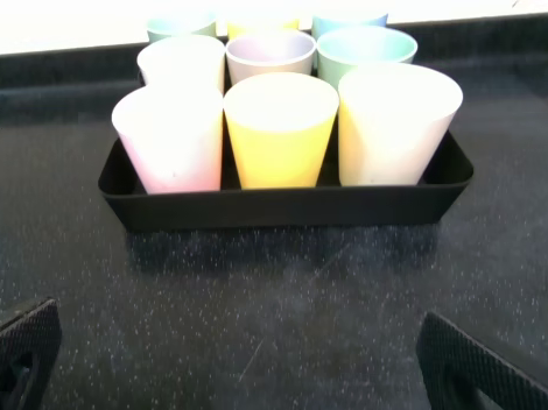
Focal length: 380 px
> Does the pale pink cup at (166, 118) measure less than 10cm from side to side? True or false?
True
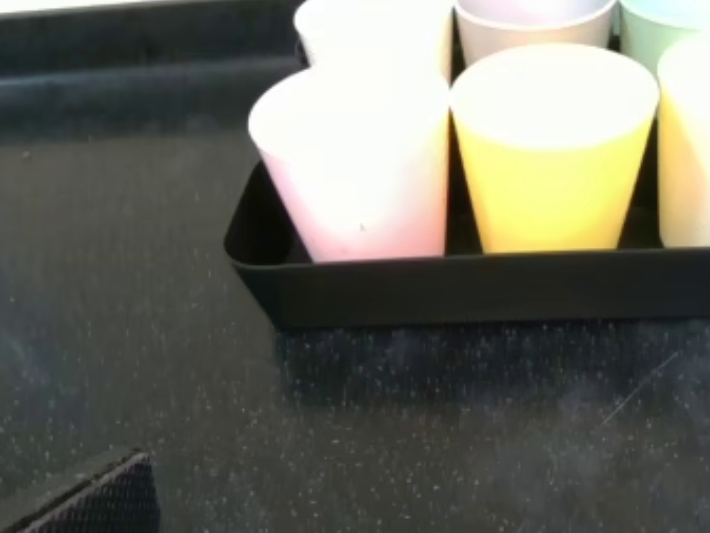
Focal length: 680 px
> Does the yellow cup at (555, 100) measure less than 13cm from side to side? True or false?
True
